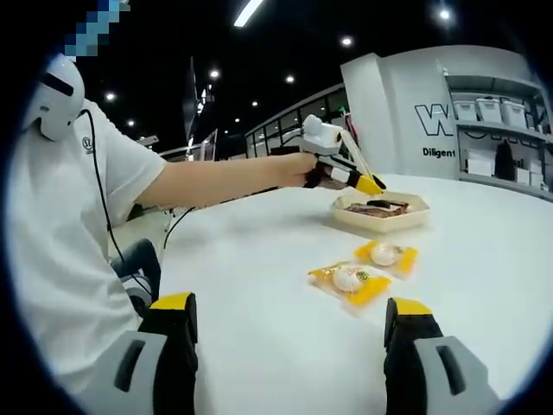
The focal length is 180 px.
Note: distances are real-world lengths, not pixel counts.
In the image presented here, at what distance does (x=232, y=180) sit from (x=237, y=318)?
0.25 m

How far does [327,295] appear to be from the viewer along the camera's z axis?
16.6 cm

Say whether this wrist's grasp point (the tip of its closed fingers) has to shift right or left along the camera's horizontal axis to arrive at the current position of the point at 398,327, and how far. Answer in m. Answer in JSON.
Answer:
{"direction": "right", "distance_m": 0.044}

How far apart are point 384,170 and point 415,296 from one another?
2.59m

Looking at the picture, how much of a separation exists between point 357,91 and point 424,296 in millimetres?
2953

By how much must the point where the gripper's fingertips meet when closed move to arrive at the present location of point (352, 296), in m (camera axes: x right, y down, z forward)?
(0.047, 0.016, 0.014)

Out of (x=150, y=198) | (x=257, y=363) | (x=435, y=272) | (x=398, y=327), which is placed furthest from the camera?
(x=150, y=198)

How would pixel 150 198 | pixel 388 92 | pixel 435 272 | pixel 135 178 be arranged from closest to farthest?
pixel 435 272 < pixel 135 178 < pixel 150 198 < pixel 388 92

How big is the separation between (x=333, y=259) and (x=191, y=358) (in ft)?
0.67

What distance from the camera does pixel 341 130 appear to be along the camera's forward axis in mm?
316

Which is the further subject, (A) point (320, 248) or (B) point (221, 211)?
(B) point (221, 211)

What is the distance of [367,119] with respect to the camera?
7.212 feet

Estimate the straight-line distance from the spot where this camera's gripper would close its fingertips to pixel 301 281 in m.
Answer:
0.07

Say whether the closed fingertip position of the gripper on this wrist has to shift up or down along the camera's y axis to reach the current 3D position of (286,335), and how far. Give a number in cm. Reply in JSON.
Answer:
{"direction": "down", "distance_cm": 4.2}

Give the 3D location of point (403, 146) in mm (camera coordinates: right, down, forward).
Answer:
(1667, -983, 2084)

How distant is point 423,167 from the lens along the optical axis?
1.94 meters

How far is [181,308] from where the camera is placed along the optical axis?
3.13 inches

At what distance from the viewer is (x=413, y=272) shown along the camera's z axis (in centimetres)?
16.3

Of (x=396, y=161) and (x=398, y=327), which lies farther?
(x=396, y=161)

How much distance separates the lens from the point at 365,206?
1.135 feet

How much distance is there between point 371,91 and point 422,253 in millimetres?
2757

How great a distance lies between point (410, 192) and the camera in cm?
50.8

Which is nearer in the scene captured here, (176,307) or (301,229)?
(176,307)

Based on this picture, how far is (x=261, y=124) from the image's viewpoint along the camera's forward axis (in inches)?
194.69

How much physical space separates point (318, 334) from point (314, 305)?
0.04 m

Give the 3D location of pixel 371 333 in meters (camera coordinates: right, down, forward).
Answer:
(0.066, 0.092, 0.110)

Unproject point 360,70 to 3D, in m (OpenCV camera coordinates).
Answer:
(1.118, -2.180, 1.923)
